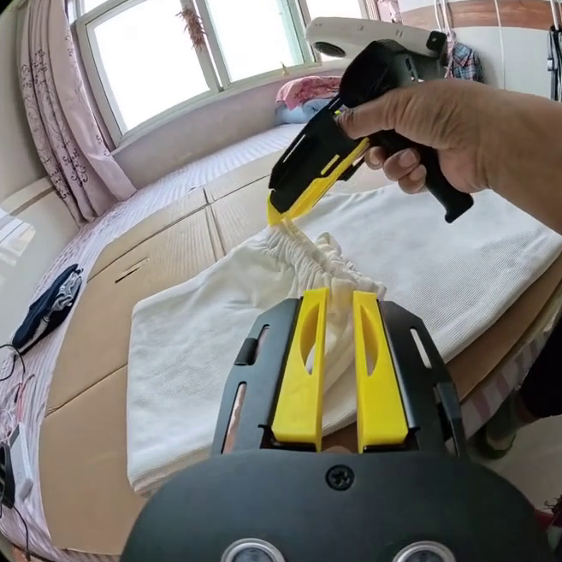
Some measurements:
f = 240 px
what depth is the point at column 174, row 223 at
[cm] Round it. Roughly 95 cm.
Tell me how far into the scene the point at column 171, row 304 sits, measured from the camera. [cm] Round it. Roughly 48 cm.
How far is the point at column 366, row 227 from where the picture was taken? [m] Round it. Roughly 0.44 m.
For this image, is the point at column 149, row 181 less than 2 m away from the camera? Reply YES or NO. NO.
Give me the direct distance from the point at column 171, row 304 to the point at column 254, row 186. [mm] Roughly 604 mm.
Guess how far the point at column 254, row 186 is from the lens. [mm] Roughly 909 mm.
